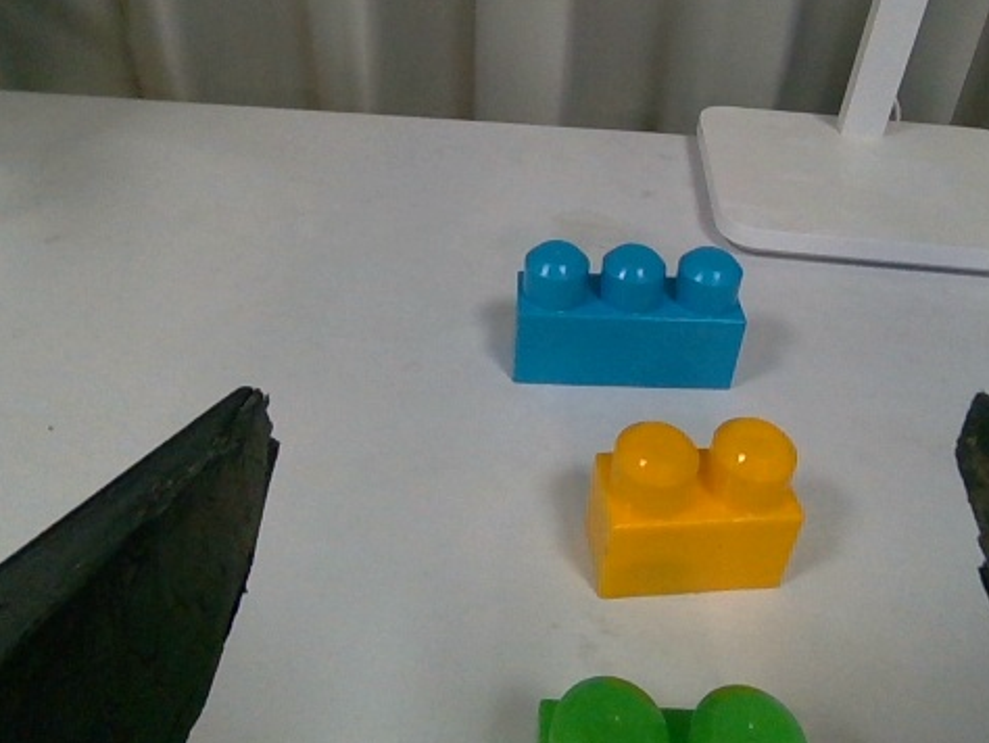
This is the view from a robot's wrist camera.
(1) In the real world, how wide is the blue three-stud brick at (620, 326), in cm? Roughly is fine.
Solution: About 6 cm
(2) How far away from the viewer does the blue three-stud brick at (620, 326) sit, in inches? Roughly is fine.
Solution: About 14 in
